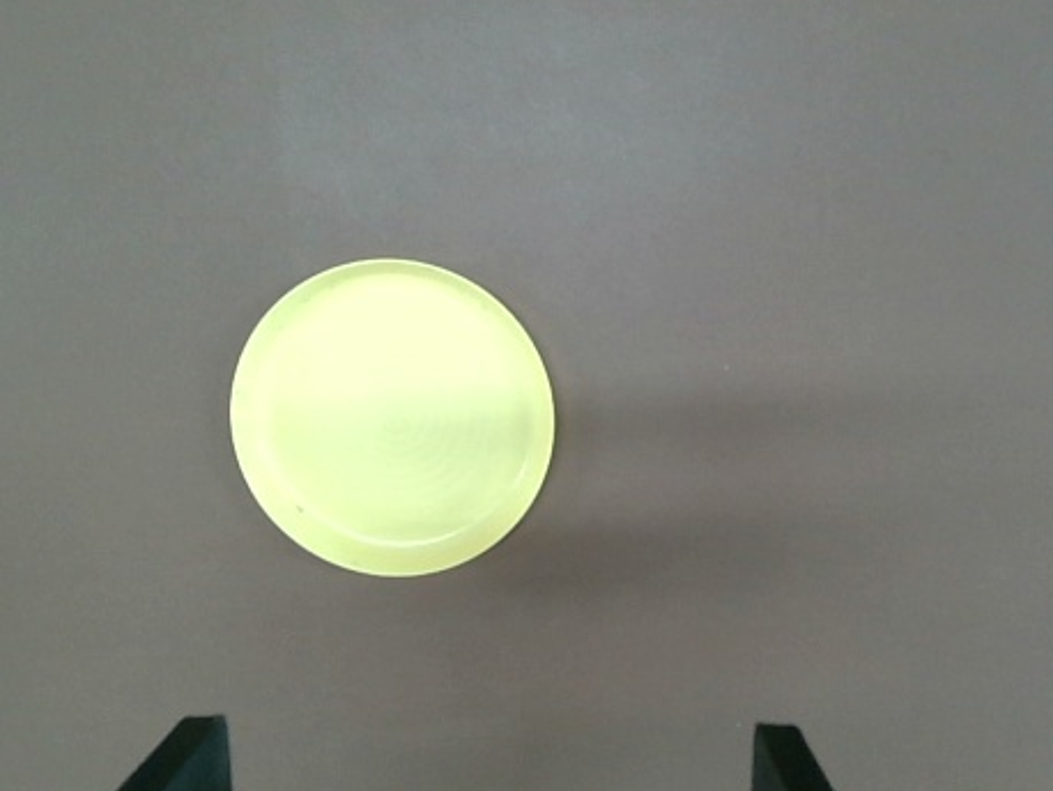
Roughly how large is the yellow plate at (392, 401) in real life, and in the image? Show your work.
Physical size ≈ 18.6 cm
Edges: (231, 418), (552, 418)
Apparent size = 552 - 231 = 321 px
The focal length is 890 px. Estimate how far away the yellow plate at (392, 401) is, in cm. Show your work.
Distance from the camera = focal length * physical size / apparent size = 890 * 18.6 / 321 = 51.6 cm
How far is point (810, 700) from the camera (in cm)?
55.7
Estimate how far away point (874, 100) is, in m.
0.492
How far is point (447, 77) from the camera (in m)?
0.491
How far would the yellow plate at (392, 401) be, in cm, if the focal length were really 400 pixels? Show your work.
Distance from the camera = focal length * physical size / apparent size = 400 * 18.6 / 321 = 23.2 cm
